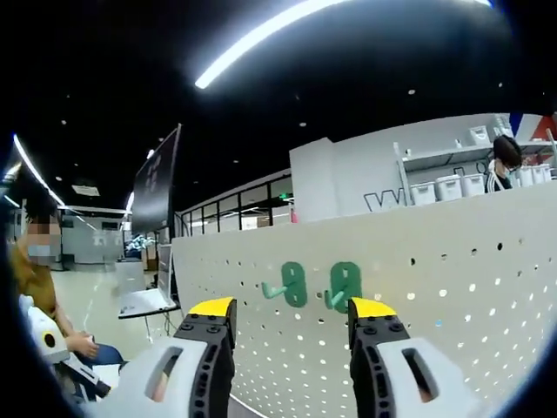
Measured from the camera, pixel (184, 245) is 32 cm away.
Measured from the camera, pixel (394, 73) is 138 cm away.
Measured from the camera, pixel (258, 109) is 212 cm away.
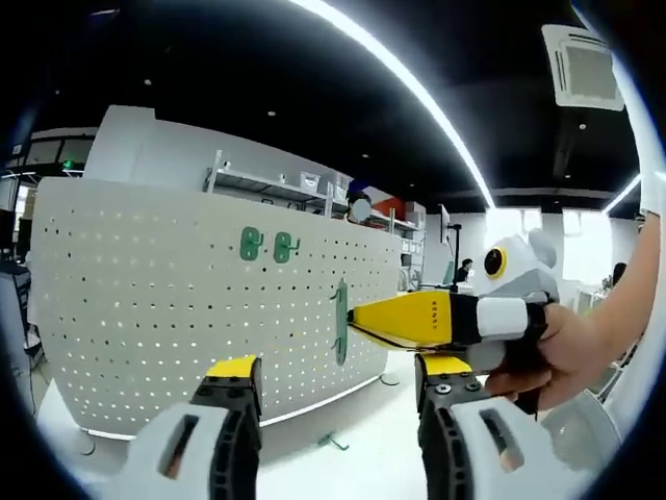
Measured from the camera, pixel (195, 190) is 218 cm away.
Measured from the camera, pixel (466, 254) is 508 cm away.
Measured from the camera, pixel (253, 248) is 28 cm away.
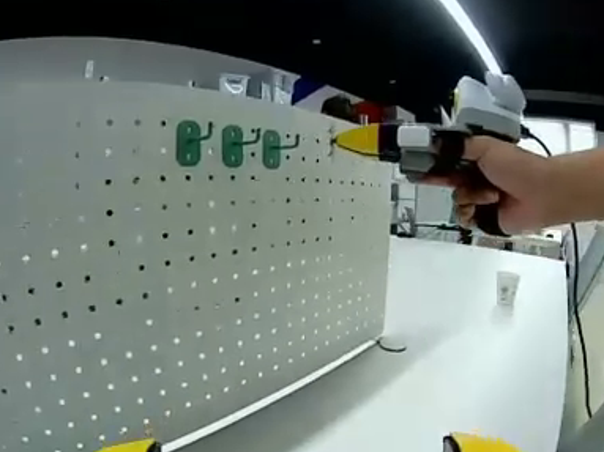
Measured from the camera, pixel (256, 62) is 341 cm away.
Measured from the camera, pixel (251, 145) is 35 cm away.
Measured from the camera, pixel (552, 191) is 23 cm away.
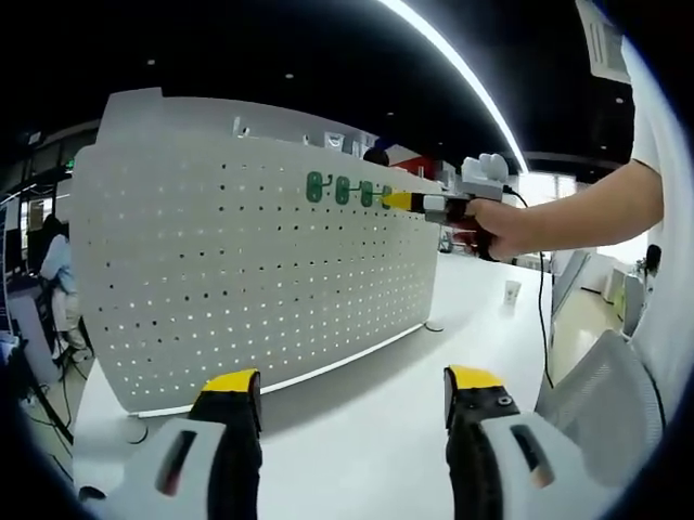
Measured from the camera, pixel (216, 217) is 23 cm away.
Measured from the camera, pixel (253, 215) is 26 cm away.
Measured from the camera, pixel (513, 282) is 75 cm away.
